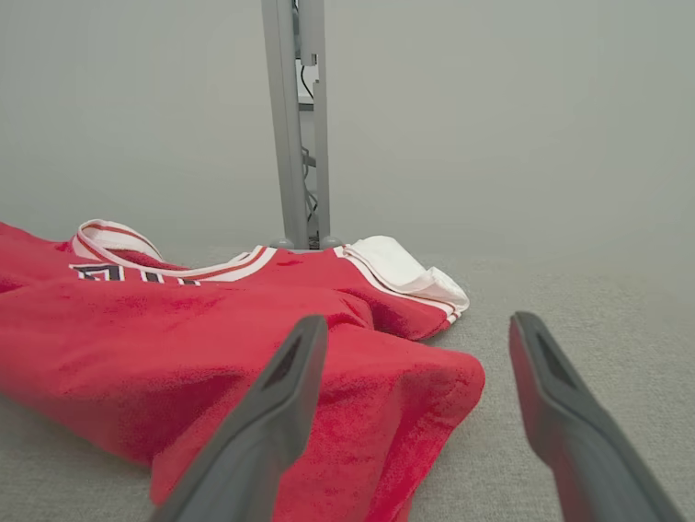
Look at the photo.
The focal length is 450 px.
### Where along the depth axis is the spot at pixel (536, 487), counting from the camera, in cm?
19.3 cm

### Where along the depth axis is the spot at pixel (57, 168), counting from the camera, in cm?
68.1 cm

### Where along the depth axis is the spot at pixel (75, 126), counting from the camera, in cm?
65.3 cm

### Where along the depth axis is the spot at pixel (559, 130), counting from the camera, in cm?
62.6 cm

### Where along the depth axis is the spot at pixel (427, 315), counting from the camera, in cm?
29.5 cm

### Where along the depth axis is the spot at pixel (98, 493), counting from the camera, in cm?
19.4 cm

